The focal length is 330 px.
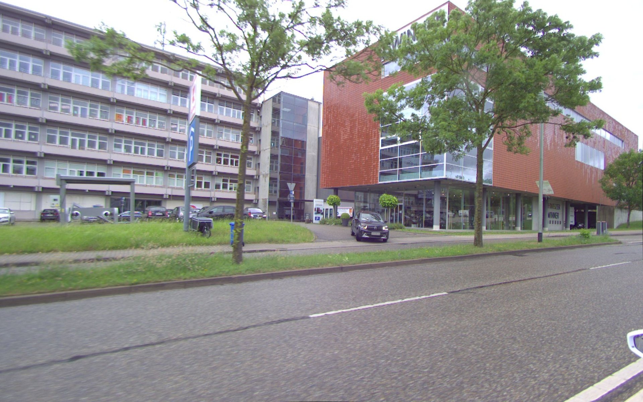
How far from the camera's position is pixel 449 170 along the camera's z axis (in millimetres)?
28198

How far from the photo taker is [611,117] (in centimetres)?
5437

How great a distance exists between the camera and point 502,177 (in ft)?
104

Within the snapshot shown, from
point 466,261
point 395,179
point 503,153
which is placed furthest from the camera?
point 503,153

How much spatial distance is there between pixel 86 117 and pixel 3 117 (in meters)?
8.61

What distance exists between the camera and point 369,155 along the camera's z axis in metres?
32.7

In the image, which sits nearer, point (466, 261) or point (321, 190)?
point (466, 261)

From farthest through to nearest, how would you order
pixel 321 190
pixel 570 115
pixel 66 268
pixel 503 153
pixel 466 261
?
pixel 321 190
pixel 503 153
pixel 570 115
pixel 466 261
pixel 66 268

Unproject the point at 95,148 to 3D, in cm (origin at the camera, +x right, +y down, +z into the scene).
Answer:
(-3250, -745, 4690)

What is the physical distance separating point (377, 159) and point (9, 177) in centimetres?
4484

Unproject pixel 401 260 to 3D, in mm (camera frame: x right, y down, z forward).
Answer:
(2393, 1702, 10197)

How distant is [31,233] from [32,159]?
40007 mm

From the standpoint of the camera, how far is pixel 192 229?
17.5m

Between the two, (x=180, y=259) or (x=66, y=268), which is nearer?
(x=66, y=268)

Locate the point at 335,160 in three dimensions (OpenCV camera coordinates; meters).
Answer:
(1.31, -4.55, 36.76)

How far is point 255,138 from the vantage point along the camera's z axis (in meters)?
61.6

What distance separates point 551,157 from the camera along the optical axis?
39.1m

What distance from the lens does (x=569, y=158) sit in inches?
1684

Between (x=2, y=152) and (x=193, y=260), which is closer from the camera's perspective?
(x=193, y=260)

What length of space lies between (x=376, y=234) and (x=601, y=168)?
125 ft

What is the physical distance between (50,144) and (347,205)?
41.6m

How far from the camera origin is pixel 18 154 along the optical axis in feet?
138

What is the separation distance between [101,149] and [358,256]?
50.4 metres
